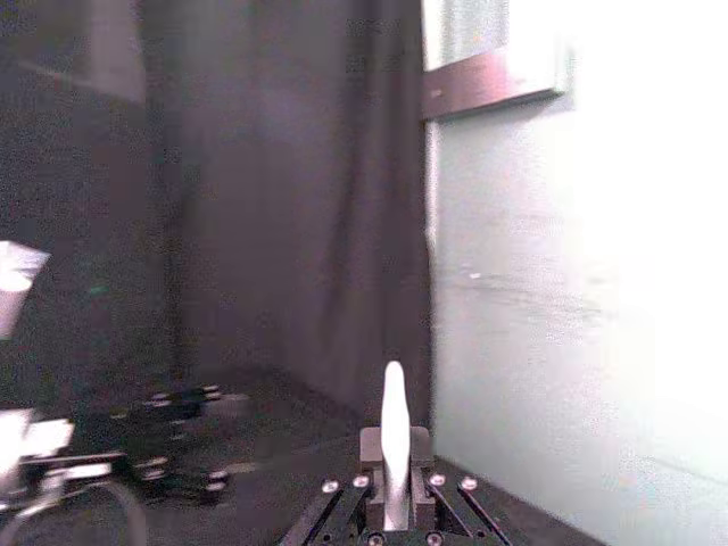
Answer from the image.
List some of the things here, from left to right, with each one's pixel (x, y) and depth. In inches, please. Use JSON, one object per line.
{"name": "black curtain", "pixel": [79, 187], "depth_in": 26.7}
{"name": "black curtain", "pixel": [288, 148], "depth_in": 32.2}

